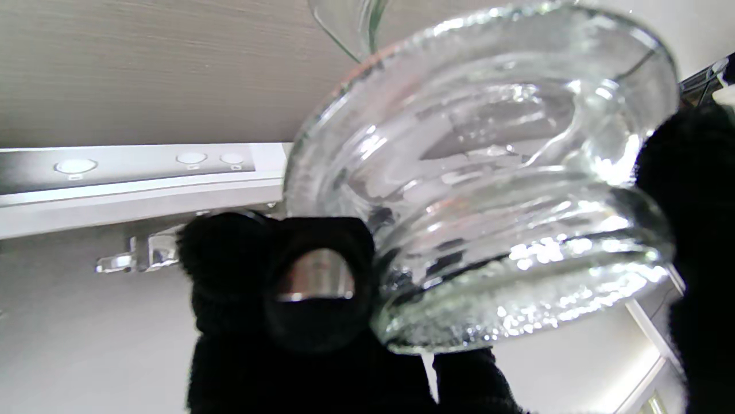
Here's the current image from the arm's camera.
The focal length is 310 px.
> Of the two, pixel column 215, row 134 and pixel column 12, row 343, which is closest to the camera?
pixel column 12, row 343
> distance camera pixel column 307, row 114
~0.385 meters
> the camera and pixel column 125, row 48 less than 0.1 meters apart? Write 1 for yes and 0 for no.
0
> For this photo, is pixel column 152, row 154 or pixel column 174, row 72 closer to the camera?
pixel column 174, row 72
